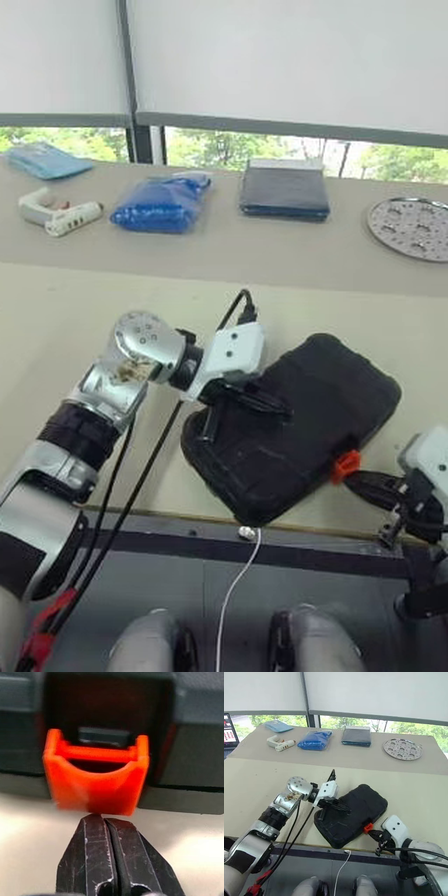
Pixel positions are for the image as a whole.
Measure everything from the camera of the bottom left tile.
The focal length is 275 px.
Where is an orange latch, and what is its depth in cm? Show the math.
Location: (96, 780)
Edge pixels: (44, 769), (146, 776)
Apparent size = sqrt((146 - 44)^2 + (776 - 769)^2) = 102 px
True size: about 2.8 cm
Distance = focal length * true size / apparent size = 275 * 2.8 / 102 = 7.5 cm
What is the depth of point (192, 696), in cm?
6.7
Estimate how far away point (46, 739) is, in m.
0.08
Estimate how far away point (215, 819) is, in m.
0.12
